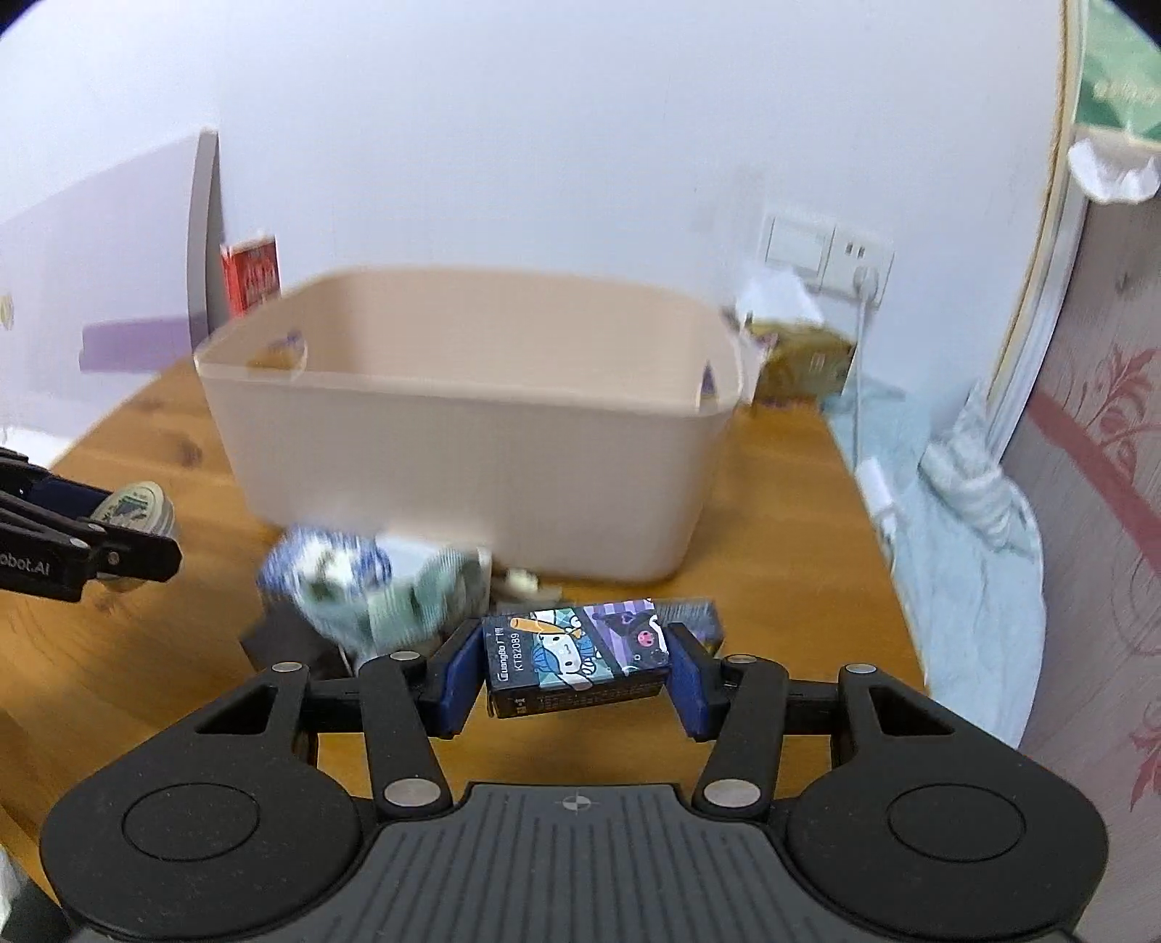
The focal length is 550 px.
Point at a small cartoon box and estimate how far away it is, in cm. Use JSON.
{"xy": [574, 656], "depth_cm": 12.5}
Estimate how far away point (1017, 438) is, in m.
0.563
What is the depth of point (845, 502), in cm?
37.8
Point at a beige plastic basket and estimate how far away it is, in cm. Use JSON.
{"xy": [530, 417], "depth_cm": 21.6}
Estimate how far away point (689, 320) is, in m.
0.357
